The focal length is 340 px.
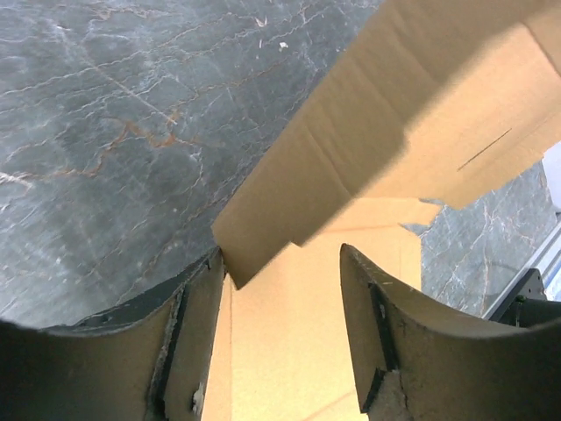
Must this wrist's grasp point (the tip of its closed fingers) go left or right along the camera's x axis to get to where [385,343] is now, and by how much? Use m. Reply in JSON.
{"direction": "right", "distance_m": 0.027}

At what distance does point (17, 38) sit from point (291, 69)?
183 millimetres

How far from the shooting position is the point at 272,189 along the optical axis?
133 millimetres

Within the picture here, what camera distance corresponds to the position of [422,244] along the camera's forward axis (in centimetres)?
36.7

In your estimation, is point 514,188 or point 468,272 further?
point 514,188

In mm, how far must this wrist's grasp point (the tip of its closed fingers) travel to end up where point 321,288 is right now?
99

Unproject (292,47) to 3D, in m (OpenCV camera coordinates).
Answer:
(0.005, -0.139, 0.291)

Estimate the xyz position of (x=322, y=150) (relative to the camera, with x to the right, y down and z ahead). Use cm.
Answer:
(1.3, -2.1, 12.0)

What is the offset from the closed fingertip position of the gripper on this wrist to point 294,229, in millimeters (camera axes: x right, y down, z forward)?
(5, -13, -19)

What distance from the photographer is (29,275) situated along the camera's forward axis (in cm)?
17.3

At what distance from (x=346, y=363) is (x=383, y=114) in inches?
8.09

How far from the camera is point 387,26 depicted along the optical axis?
10.4 cm

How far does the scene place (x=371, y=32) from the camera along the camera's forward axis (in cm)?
10.6

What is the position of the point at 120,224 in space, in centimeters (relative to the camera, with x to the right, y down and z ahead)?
(-9.7, 0.7, 20.0)

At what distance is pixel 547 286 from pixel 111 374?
26.60 inches

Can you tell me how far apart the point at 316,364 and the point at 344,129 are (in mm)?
180

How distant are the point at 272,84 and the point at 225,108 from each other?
0.163 feet

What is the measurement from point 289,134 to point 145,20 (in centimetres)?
16.3

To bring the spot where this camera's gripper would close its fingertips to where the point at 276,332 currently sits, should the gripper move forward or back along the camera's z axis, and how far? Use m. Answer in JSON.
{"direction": "forward", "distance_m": 0.066}

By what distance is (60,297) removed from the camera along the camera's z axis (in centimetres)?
18.0

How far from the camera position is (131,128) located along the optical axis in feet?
0.686

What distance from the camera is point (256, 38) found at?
0.886 feet

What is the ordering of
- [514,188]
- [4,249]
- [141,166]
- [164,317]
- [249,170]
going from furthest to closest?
[514,188] > [249,170] > [141,166] > [4,249] > [164,317]

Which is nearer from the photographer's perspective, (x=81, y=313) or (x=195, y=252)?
(x=81, y=313)

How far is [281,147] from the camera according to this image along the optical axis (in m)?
0.129

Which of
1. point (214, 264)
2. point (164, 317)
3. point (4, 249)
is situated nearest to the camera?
point (164, 317)
